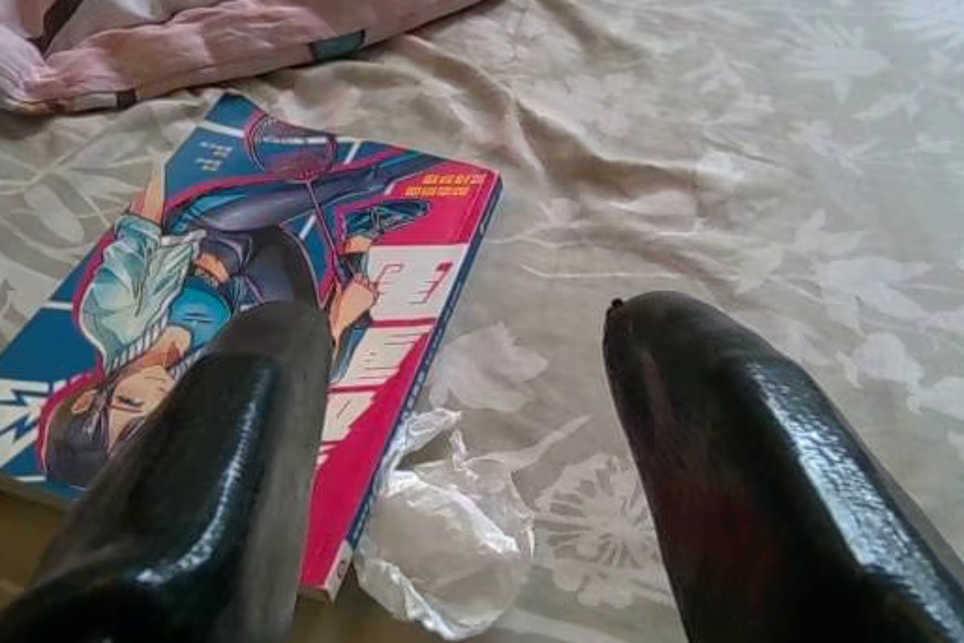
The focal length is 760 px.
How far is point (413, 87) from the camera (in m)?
0.423
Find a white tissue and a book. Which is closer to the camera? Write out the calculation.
White tissue: at (441, 557), depth ≈ 24.6 cm
Book: at (263, 210), depth ≈ 34.0 cm
Compare the depths: 24.6 < 34.0
Answer: white tissue
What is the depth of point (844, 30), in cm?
48.9
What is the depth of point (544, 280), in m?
0.336
